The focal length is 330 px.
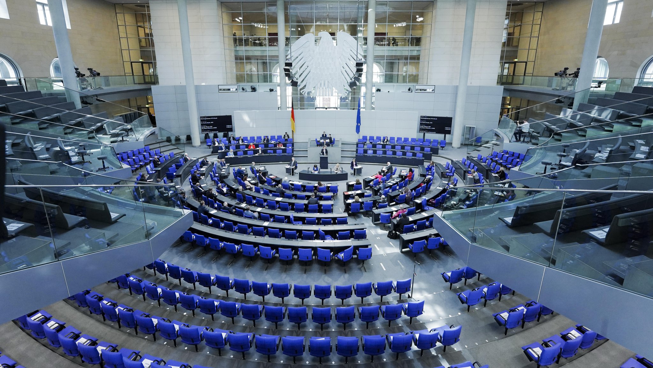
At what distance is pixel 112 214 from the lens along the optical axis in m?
6.48

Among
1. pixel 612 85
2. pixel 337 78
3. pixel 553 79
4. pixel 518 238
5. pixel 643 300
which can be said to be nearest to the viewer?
pixel 643 300

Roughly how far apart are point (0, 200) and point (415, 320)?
27.4 feet

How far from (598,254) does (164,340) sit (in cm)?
863

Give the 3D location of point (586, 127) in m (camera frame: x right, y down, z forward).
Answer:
(11.13, -2.39, 14.12)

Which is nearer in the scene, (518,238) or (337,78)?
(518,238)

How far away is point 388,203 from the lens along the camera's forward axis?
48.8 feet

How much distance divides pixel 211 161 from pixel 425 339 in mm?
18142

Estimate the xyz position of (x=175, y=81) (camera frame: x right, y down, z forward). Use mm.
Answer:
(-12611, -8491, 27531)

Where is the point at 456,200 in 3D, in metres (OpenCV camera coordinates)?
(3.23, 0.40, 8.19)

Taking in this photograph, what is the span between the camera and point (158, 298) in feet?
27.7

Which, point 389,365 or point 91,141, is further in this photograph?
point 91,141

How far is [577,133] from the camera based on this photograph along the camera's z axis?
1435cm

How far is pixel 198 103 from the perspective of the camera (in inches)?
1053

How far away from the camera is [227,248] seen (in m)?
10.5

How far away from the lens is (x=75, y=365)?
23.1 feet

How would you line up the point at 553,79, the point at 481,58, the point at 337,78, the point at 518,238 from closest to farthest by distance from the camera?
the point at 518,238
the point at 337,78
the point at 553,79
the point at 481,58

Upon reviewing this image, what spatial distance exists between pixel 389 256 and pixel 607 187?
243 inches

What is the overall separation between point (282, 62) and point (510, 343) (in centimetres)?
2411

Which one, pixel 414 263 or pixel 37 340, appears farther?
pixel 414 263

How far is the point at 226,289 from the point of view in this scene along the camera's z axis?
885cm

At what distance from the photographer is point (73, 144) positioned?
12453 mm

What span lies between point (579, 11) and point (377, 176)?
69.9ft
